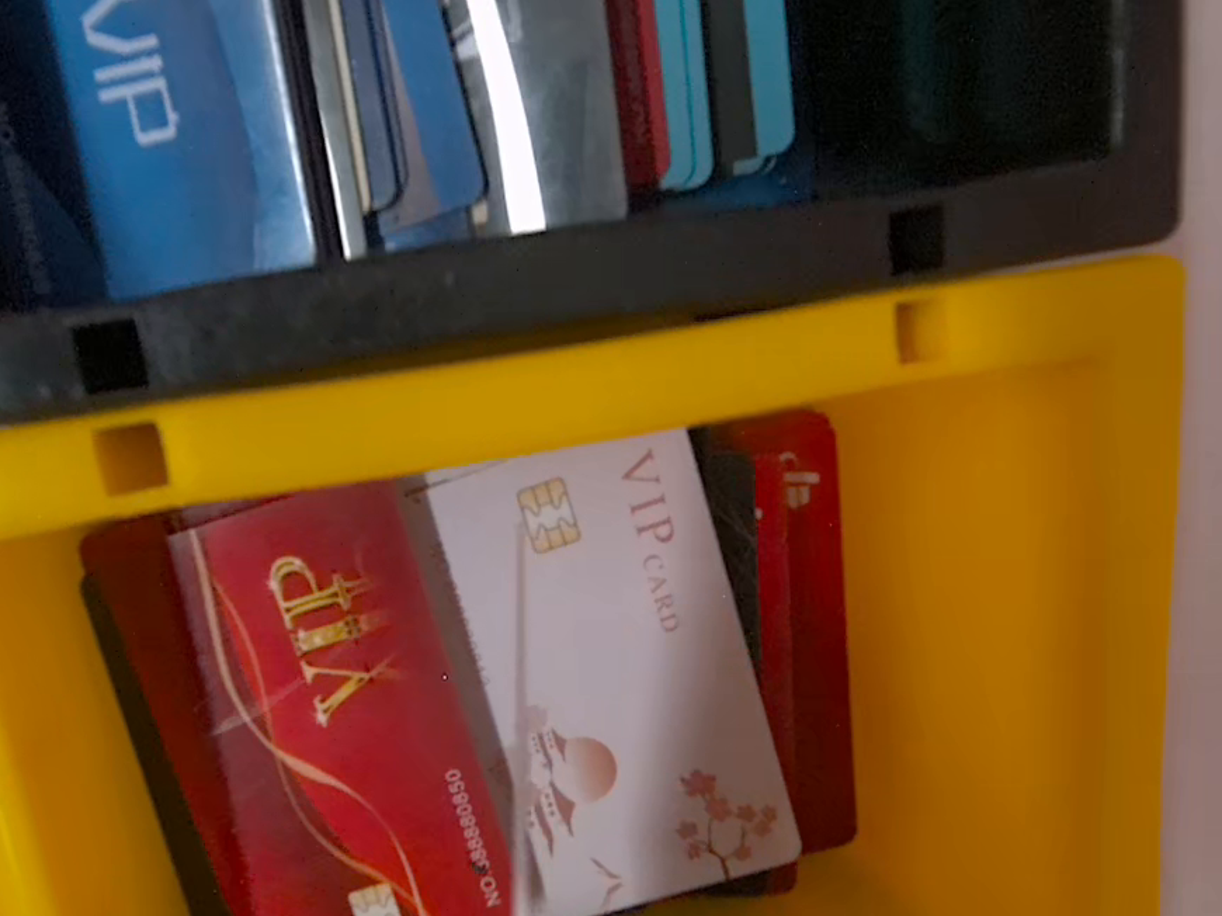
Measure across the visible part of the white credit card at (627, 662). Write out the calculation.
Real size ≈ 4.8 cm
Edges: (489, 702), (740, 631)
Apparent size = √((740 - 489)² + (702 - 631)²) = 261 px
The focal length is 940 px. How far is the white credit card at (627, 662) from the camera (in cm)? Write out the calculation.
Distance = focal length · real size / apparent size = 940 · 4.8 / 261 = 17.3 cm
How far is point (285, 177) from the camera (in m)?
0.145
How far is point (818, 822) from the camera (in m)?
0.200
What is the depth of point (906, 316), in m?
0.111
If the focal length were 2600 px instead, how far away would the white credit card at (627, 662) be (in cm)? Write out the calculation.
Distance = focal length · real size / apparent size = 2600 · 4.8 / 261 = 47.8 cm
